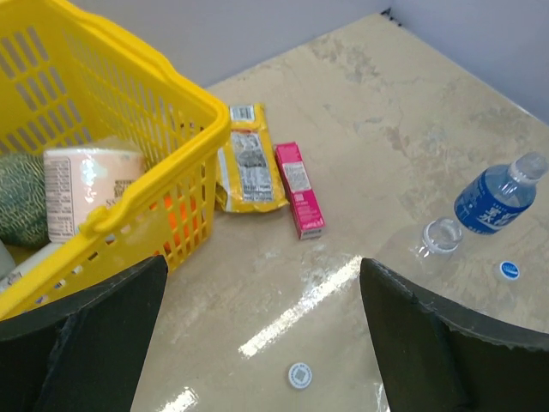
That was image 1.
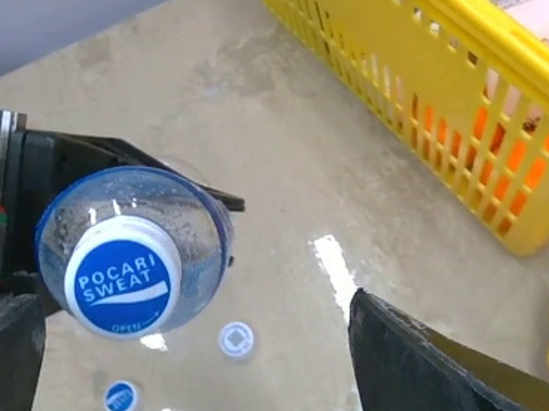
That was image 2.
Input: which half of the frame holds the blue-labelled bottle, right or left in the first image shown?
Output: right
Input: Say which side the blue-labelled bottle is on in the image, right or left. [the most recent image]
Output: left
